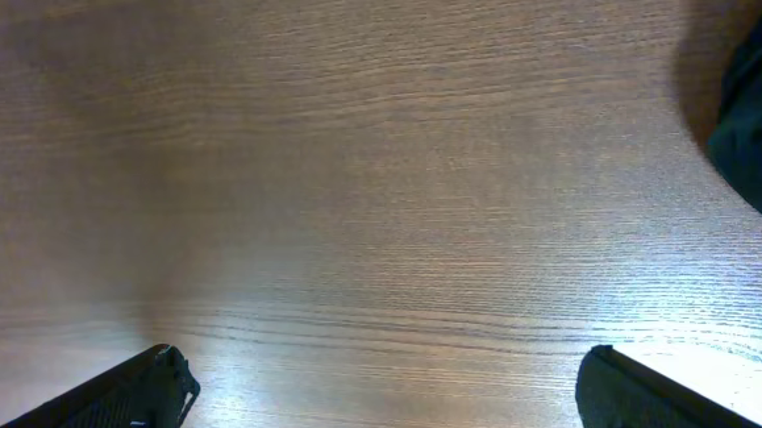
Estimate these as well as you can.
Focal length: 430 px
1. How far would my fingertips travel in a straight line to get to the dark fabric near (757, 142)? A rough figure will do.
26 centimetres
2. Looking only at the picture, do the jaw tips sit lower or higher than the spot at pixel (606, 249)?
lower
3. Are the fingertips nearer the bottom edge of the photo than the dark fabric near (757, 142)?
yes
